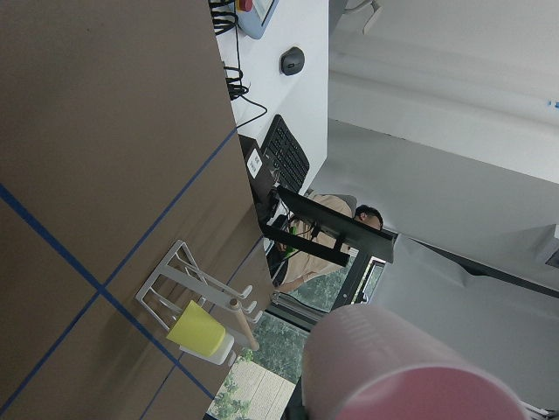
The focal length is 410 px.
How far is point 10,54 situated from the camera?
39.0 cm

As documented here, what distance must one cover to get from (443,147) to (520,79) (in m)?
0.692

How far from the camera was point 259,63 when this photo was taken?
102.2cm

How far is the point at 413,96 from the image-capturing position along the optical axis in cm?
243.1

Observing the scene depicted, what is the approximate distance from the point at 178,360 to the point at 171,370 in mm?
27

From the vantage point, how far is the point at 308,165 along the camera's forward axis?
5.179ft

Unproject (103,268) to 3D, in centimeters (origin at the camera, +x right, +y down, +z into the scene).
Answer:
(-26.5, 8.4, 61.1)

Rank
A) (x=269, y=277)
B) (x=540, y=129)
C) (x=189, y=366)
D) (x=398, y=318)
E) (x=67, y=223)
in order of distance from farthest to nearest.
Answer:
(x=540, y=129), (x=269, y=277), (x=189, y=366), (x=67, y=223), (x=398, y=318)

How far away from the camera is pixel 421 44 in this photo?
2533mm

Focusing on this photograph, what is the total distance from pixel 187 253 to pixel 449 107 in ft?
6.760

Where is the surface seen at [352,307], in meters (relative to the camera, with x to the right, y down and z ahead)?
(0.044, 0.057, 0.245)

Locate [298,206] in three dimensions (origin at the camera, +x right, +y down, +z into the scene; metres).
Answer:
(0.049, -0.017, 1.097)

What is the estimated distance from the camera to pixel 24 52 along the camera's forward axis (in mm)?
401

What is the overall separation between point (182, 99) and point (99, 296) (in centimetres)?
33.2

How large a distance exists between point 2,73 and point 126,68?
0.521 ft

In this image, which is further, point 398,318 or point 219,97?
point 219,97

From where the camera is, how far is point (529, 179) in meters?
2.098

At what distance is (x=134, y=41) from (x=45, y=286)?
336mm

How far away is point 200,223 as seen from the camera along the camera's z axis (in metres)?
0.825

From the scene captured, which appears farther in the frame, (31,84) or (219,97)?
(219,97)

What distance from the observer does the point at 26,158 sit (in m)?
0.442

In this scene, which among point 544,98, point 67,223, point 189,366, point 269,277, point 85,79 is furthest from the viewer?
point 544,98

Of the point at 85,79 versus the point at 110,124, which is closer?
the point at 85,79
